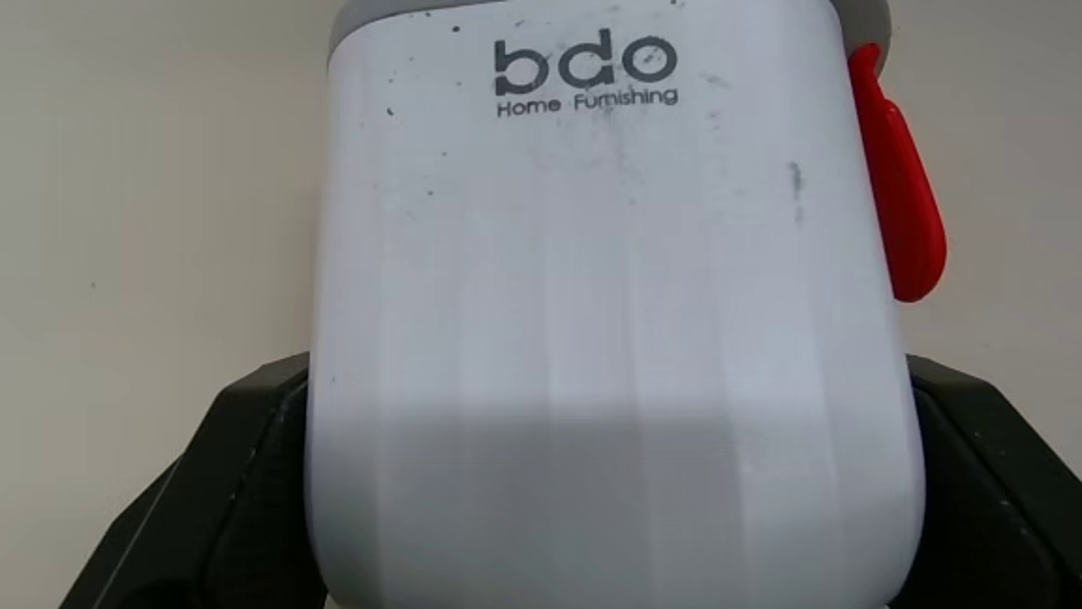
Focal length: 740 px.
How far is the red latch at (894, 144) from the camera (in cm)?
9.3
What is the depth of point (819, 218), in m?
0.07
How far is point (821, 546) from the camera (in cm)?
6.3
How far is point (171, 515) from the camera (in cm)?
6.2
